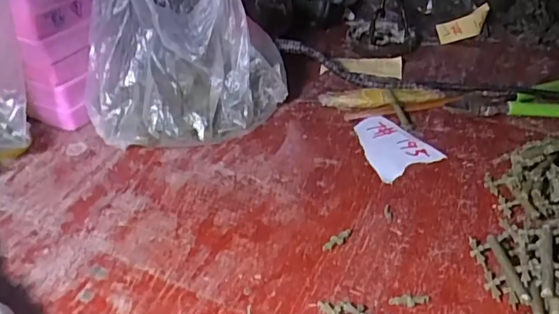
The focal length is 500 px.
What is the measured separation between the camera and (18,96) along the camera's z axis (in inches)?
13.68

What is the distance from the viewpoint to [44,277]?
282 mm

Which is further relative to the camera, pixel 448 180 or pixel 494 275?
pixel 448 180

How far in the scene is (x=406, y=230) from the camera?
29.4 centimetres

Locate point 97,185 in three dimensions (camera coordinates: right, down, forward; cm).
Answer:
(-11.6, 1.9, 34.2)

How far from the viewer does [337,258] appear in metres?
0.279

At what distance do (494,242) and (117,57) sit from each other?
273 mm

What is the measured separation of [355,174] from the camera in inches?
13.41

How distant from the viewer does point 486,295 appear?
25.2 centimetres

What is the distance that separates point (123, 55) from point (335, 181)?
0.556 ft

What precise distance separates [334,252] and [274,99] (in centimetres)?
16.0

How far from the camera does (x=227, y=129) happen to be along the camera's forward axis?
38.0 centimetres

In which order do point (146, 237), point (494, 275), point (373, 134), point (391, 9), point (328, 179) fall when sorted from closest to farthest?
point (494, 275) < point (146, 237) < point (328, 179) < point (373, 134) < point (391, 9)

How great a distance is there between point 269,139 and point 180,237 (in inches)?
4.29

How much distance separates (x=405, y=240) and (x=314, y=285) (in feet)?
0.203

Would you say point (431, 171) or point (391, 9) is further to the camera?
point (391, 9)

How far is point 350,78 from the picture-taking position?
42.3cm

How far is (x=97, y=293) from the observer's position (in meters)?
0.271

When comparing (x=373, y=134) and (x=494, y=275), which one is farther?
(x=373, y=134)

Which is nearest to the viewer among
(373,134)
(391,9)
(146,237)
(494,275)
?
(494,275)

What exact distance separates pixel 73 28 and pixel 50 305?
19.5cm

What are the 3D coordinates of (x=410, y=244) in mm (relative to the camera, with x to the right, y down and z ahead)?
(76, 51, 285)

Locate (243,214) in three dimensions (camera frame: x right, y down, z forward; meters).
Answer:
(-0.021, 0.035, 0.313)
